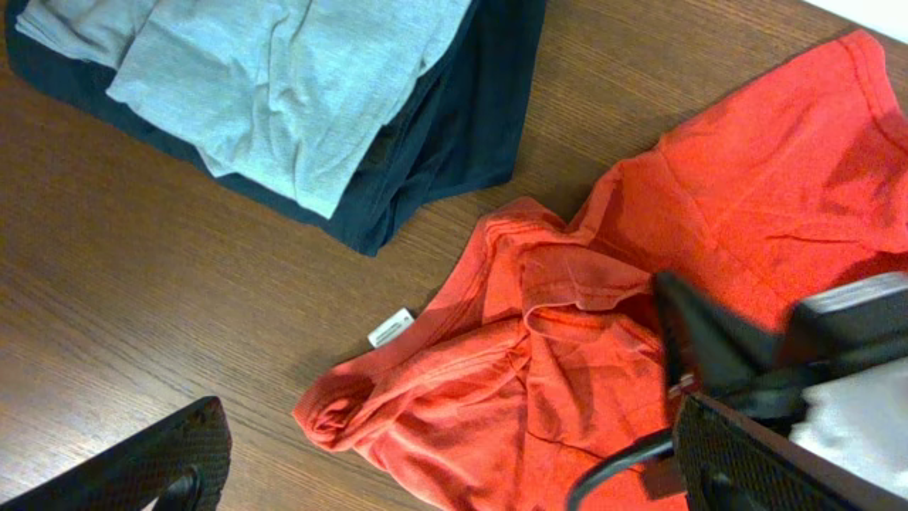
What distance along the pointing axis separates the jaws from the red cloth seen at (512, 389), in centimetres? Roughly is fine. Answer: 16
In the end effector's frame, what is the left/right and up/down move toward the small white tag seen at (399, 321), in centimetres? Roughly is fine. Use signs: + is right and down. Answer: (-4, 11)
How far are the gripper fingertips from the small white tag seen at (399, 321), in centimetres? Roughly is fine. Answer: 22
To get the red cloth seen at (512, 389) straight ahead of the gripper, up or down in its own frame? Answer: down
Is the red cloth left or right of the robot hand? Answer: right
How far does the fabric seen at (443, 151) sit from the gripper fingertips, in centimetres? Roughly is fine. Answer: 21
